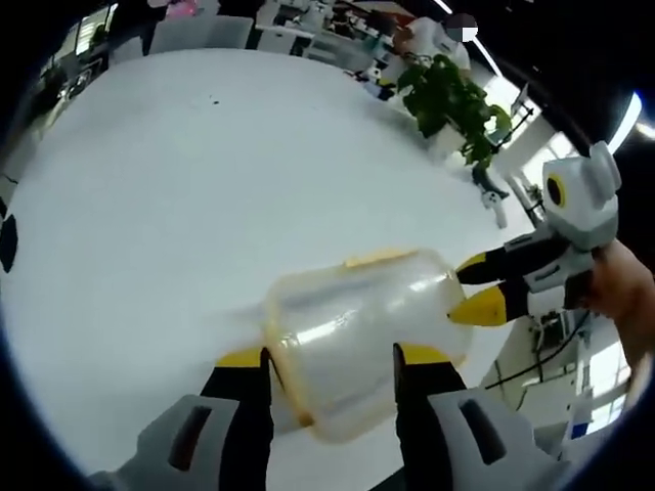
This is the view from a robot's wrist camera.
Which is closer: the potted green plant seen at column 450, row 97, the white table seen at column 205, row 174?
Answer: The white table.
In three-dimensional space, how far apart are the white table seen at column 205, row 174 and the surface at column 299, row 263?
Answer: About 15.5 centimeters.
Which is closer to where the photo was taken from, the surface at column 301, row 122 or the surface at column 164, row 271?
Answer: The surface at column 164, row 271.
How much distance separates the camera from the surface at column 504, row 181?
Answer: About 111.5 centimeters.
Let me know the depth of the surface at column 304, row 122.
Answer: About 35.4 centimeters.
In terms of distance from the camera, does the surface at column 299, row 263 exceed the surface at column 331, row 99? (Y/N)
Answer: N.
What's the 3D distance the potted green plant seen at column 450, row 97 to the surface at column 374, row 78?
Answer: About 49.9 centimeters.
